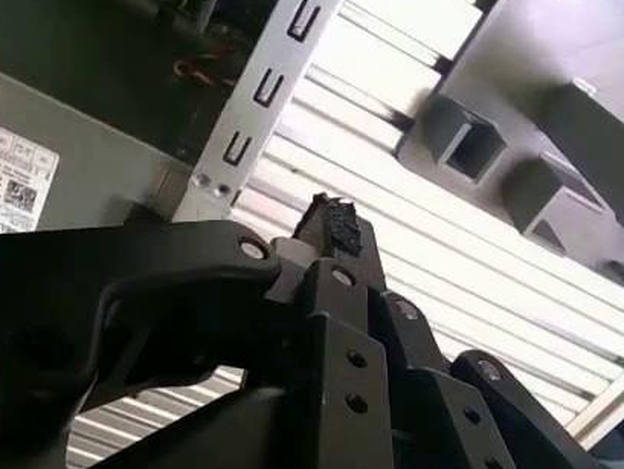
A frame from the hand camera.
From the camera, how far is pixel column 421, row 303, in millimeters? Roughly 428 mm from the viewpoint.
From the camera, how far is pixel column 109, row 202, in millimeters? Roughly 219 mm from the viewpoint.
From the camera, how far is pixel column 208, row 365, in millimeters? Roughly 104 mm from the viewpoint.
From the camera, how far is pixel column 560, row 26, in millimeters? Roughly 330 mm from the viewpoint.
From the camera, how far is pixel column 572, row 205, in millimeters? Roughly 381 mm from the viewpoint.
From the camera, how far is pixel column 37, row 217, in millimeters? Roughly 223 mm from the viewpoint.
